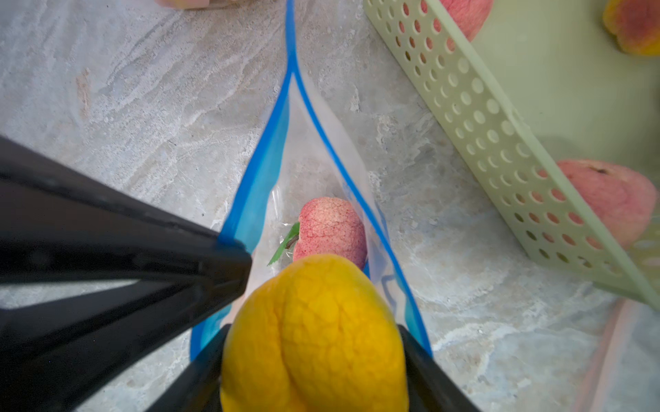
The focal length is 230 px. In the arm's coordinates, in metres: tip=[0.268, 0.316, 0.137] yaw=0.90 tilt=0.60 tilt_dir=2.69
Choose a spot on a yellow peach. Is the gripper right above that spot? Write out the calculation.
Yellow peach: at (314, 331)
Where the gripper would land: (316, 337)
Offset right in the picture ~ 0.004 m
Offset up in the picture ~ 0.014 m
Picture right, in the arm's axes = (cos(yaw), sin(yaw)) = (cos(0.90), sin(0.90)) = (0.622, 0.783)
Picture up, in the arm's axes = (-sin(yaw), cos(yaw)) = (-0.783, 0.622)
Move = offset right * picture right + offset up * picture up = 0.004 * (0.622, 0.783) + 0.014 * (-0.783, 0.622) = (-0.008, 0.012) m
Target = tip + move = (0.268, 0.316) + (-0.008, 0.012) = (0.260, 0.328) m
Distance to move = sqrt((-0.008)**2 + 0.012**2) = 0.014 m
Lined up (within 0.02 m)? 0.014 < 0.02, so yes
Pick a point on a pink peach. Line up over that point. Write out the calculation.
Pink peach: at (332, 228)
Where the gripper would land: (316, 337)
Offset right in the picture ~ 0.001 m
Offset up in the picture ~ 0.044 m
Picture right, in the arm's axes = (cos(yaw), sin(yaw)) = (cos(0.90), sin(0.90)) = (0.622, 0.783)
Picture up, in the arm's axes = (-sin(yaw), cos(yaw)) = (-0.783, 0.622)
Move = offset right * picture right + offset up * picture up = 0.001 * (0.622, 0.783) + 0.044 * (-0.783, 0.622) = (-0.034, 0.028) m
Target = tip + move = (0.268, 0.316) + (-0.034, 0.028) = (0.234, 0.344) m
Distance to move = sqrt((-0.034)**2 + 0.028**2) = 0.044 m
Lined up before moving (within 0.02 m)? 0.044 >= 0.02, so no
